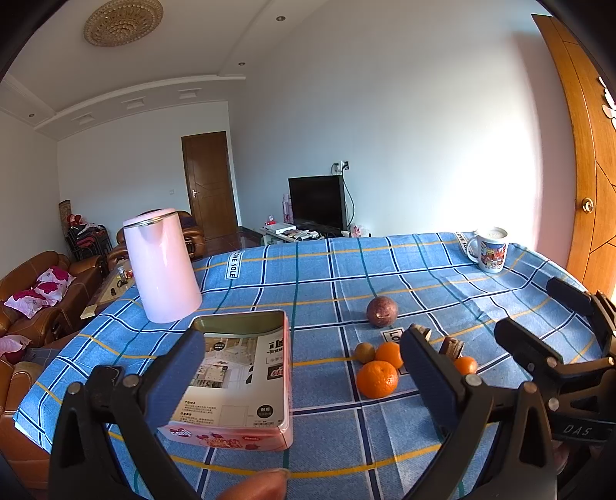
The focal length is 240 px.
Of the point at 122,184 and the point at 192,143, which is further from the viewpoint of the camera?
the point at 192,143

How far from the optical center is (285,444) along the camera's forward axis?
0.17 metres

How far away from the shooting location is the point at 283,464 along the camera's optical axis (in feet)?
0.52

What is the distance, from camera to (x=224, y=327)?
35.3 cm

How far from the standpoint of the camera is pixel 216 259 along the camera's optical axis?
582 mm

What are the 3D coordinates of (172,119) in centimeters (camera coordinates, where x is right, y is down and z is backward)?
(-235.8, -263.2, -323.9)

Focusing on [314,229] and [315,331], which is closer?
[315,331]

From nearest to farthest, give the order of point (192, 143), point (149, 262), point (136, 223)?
point (136, 223), point (149, 262), point (192, 143)

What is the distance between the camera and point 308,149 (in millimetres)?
2144

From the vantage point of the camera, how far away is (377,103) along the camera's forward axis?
1.31 metres

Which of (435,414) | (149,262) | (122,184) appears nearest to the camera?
(435,414)

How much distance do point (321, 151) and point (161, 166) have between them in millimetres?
3106

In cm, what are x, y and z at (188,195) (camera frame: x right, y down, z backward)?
(-209.2, -125.7, -387.6)

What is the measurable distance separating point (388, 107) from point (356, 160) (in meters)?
0.52

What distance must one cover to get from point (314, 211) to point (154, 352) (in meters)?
1.88

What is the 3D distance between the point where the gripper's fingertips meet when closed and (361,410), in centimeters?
16.2

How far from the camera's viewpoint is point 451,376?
66mm

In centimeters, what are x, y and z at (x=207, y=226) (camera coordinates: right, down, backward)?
(-180.3, -69.5, -422.3)

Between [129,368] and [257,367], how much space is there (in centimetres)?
22.1

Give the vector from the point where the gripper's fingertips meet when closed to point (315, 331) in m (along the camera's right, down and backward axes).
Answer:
(0.023, 0.072, -0.226)

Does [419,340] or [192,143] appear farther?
[192,143]

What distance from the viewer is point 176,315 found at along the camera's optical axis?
414 mm

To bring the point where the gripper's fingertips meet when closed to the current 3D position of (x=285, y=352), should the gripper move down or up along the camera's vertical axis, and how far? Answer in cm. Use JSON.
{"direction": "down", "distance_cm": 6.7}

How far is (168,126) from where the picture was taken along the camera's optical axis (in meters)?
3.24

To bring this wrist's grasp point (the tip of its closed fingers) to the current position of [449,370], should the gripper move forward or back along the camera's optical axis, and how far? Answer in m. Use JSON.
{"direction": "back", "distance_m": 0.061}

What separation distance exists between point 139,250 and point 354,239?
49.0 cm

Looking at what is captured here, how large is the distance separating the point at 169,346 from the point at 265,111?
3.15 metres
